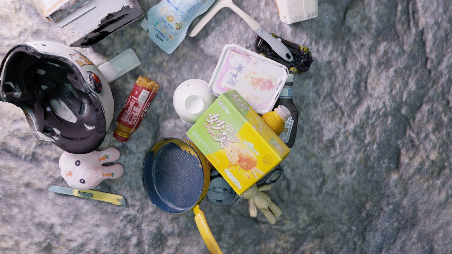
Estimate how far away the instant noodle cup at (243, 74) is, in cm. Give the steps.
Edge pixels: (215, 66), (280, 94)
Physical span across the view: about 17.8 cm
Apparent span = sqrt((280 - 215)^2 + (94 - 66)^2) = 71 px
Focal length: about 320 px
Depth = focal length * physical span / apparent span = 320 * 17.8 / 71 = 80.2 cm
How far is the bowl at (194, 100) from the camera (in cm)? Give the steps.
Edge pixels: (207, 82), (178, 115)
Physical span across the view: about 11.3 cm
Apparent span = sqrt((207 - 178)^2 + (115 - 82)^2) = 44 px
Depth = focal length * physical span / apparent span = 320 * 11.3 / 44 = 82.2 cm
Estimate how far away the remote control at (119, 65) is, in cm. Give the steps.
Edge pixels: (103, 75), (137, 55)
Physical span across the view: about 10.0 cm
Apparent span = sqrt((137 - 103)^2 + (75 - 55)^2) = 39 px
Depth = focal length * physical span / apparent span = 320 * 10.0 / 39 = 82.1 cm
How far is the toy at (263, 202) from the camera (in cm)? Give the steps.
Edge pixels: (253, 185), (274, 224)
Physical span across the view: about 12.2 cm
Apparent span = sqrt((274 - 253)^2 + (224 - 185)^2) = 44 px
Depth = focal length * physical span / apparent span = 320 * 12.2 / 44 = 88.7 cm
